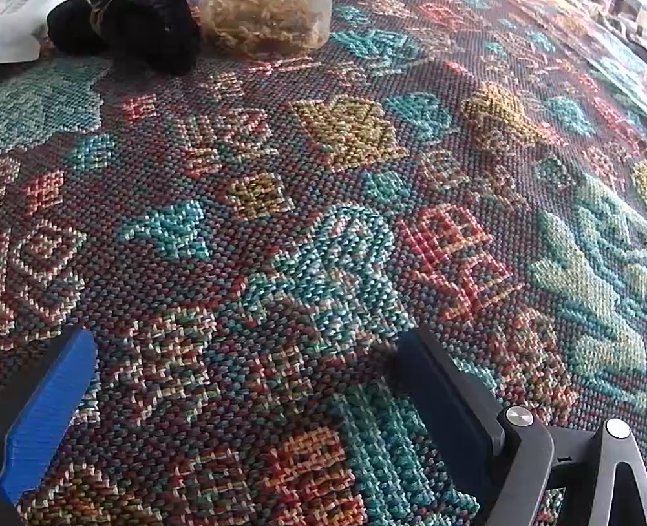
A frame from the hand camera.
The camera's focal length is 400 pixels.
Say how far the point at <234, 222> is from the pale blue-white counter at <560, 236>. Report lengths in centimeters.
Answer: no pale blue-white counter in view
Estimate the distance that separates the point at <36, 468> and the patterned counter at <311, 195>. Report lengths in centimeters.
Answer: 12.7
